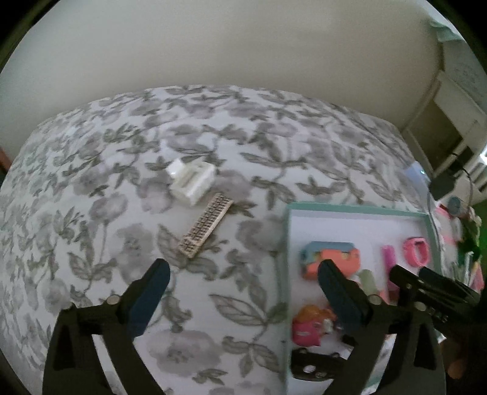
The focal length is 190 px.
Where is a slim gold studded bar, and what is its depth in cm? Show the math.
Location: (205, 225)
Edges: (183, 253), (225, 196)
Apparent size = sqrt((225 - 183)^2 + (253 - 196)^2) = 71 px
True size ≈ 7.8 cm
Distance from the camera = focal length * true size / apparent size = 190 * 7.8 / 71 = 20.9 cm
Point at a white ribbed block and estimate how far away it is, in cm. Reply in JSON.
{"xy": [192, 180], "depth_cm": 20.3}
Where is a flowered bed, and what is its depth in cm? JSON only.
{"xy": [243, 128], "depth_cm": 28.9}
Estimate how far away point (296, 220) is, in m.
0.218
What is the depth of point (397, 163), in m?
0.302
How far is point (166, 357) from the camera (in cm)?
13.7
